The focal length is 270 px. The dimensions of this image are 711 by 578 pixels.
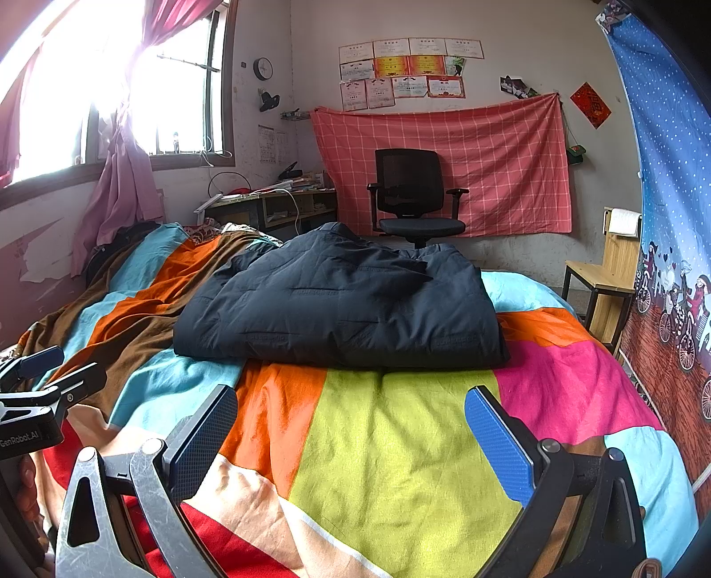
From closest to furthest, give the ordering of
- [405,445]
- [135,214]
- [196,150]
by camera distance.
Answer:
[405,445] < [135,214] < [196,150]

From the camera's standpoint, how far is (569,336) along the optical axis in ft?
1.11

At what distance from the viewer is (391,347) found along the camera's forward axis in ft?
0.99

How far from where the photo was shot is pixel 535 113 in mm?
1234

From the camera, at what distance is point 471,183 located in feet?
5.40

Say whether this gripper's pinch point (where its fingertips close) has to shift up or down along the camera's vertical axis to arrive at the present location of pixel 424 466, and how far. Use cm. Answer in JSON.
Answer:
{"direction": "down", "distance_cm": 10.5}

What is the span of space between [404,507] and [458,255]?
1.281 ft

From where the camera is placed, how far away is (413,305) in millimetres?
344

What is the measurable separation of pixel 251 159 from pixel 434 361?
165.3 cm

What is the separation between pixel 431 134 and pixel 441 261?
1.65 m

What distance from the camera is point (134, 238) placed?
2.413 ft

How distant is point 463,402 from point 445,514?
127mm

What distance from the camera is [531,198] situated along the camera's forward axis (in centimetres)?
154.4

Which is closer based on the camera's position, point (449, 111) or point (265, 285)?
point (265, 285)

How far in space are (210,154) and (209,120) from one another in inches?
10.50

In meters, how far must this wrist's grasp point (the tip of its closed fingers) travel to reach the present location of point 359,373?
0.22

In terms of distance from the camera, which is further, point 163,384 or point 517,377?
point 163,384

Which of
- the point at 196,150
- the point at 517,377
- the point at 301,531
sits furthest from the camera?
the point at 196,150

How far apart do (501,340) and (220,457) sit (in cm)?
34.9

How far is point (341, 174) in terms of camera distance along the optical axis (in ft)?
5.96

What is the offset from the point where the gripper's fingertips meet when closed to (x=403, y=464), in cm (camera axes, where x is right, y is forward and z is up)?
(4.7, 8.8, -10.5)

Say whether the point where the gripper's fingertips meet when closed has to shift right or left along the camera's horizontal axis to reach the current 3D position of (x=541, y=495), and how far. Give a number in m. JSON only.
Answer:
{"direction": "right", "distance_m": 0.047}

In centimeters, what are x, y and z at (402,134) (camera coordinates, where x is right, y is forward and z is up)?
(36.5, 160.8, 122.8)

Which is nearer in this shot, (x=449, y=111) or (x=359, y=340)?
(x=359, y=340)

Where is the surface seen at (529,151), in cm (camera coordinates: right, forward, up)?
(127.4, 139.0, 112.6)

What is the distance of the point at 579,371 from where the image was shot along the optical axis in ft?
0.91

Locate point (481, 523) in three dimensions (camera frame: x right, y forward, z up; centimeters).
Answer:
(10.6, 15.1, -17.4)
